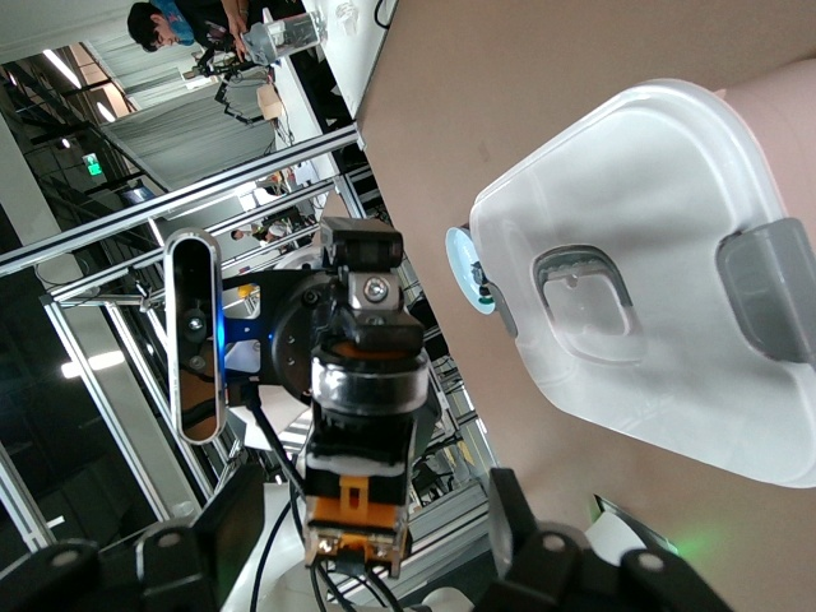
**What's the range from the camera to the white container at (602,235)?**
Around 12.3 in.

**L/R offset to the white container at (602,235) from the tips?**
5.3 in right.

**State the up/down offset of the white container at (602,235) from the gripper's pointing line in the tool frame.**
3.5 in up.

